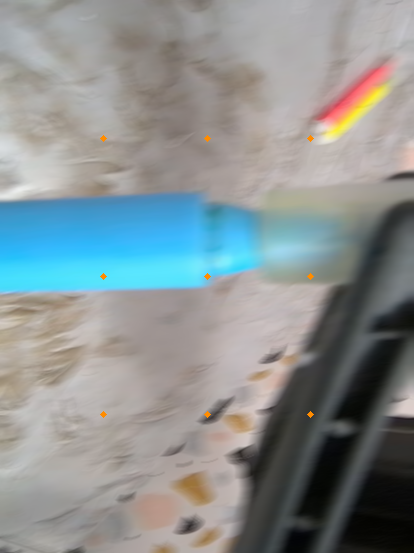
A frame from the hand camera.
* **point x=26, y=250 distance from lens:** 2.6 inches.
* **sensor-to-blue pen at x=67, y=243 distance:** 2.6 inches.
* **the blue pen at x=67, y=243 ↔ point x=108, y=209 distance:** 0.3 inches.
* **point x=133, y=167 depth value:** 11.7 inches.
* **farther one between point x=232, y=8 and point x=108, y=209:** Point x=232, y=8.
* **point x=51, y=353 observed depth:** 13.6 inches.
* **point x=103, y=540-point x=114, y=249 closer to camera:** Point x=114, y=249.
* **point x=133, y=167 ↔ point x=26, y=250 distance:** 9.7 inches.
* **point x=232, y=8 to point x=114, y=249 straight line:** 11.2 inches.
